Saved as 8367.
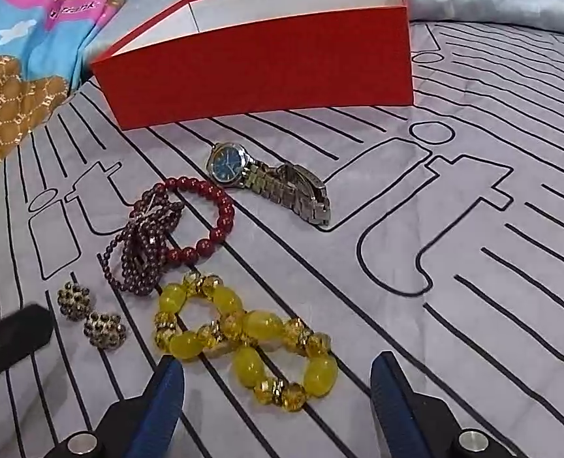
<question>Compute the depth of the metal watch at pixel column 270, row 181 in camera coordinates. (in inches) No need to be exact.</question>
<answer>8 in.</answer>
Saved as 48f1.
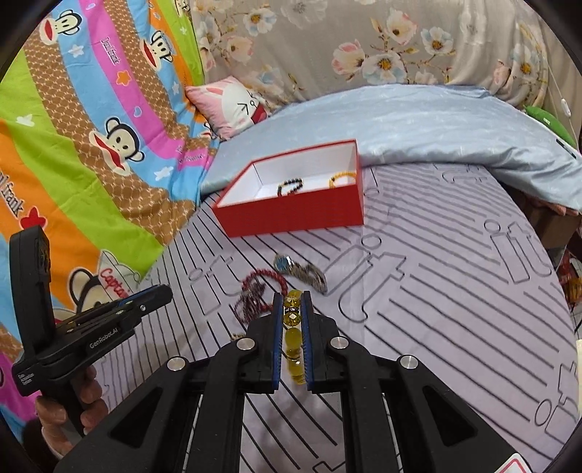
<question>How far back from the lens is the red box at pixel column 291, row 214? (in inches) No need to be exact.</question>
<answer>13 in.</answer>
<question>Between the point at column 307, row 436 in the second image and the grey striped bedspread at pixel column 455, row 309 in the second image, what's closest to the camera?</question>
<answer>The point at column 307, row 436 in the second image.</answer>
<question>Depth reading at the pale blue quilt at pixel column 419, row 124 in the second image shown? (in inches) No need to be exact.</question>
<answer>18 in.</answer>
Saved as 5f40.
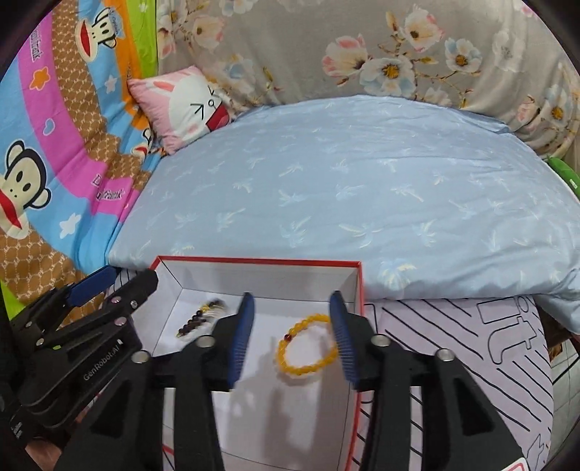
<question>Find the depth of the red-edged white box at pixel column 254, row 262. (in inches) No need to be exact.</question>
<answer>8 in.</answer>
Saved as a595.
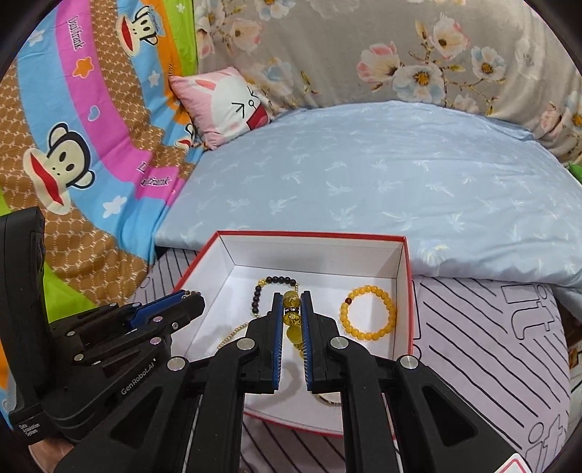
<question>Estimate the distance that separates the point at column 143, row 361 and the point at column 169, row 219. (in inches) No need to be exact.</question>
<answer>16 in.</answer>
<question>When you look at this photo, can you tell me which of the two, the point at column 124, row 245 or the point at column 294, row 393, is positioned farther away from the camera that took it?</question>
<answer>The point at column 124, row 245.</answer>
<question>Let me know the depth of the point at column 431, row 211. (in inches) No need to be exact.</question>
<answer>11 in.</answer>
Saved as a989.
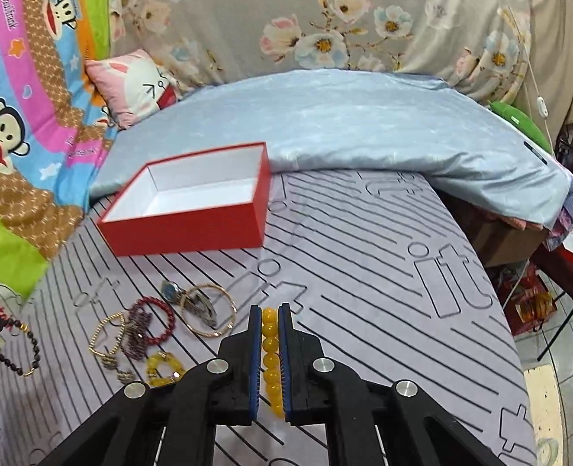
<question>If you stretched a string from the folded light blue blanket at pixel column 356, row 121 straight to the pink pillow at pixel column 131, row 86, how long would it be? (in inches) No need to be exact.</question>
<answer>33 in.</answer>
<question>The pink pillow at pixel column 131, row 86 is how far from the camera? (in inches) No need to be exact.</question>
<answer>31 in.</answer>
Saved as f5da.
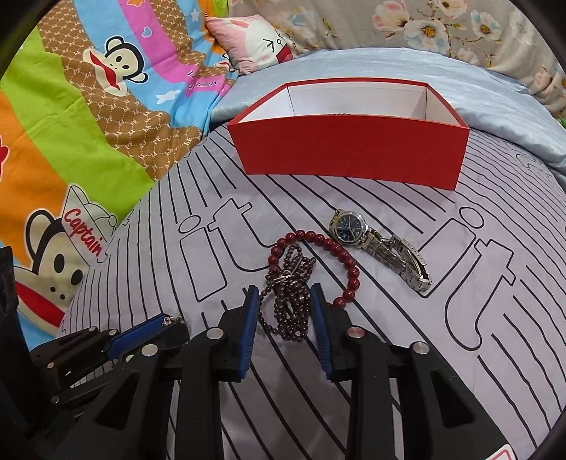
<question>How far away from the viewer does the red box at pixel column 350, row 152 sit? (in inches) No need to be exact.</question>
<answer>7 in.</answer>
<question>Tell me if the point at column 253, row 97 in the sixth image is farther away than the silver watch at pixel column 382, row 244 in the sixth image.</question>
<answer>Yes.</answer>
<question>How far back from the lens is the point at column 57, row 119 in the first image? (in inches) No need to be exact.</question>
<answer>16 in.</answer>
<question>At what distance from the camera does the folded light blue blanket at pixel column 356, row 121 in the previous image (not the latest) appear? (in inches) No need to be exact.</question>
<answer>23 in.</answer>
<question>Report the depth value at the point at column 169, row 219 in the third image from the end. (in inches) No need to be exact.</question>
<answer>16 in.</answer>
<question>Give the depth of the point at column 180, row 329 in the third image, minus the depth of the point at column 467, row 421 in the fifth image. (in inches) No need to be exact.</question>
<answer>4 in.</answer>
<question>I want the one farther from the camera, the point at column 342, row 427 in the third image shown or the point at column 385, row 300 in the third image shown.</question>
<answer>The point at column 385, row 300 in the third image shown.</answer>
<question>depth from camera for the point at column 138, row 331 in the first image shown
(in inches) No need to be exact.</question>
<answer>6 in.</answer>
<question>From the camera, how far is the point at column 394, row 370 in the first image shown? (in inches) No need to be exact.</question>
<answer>4 in.</answer>
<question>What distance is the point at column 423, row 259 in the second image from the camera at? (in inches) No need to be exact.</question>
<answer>9 in.</answer>
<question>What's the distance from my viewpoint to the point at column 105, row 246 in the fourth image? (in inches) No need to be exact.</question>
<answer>13 in.</answer>
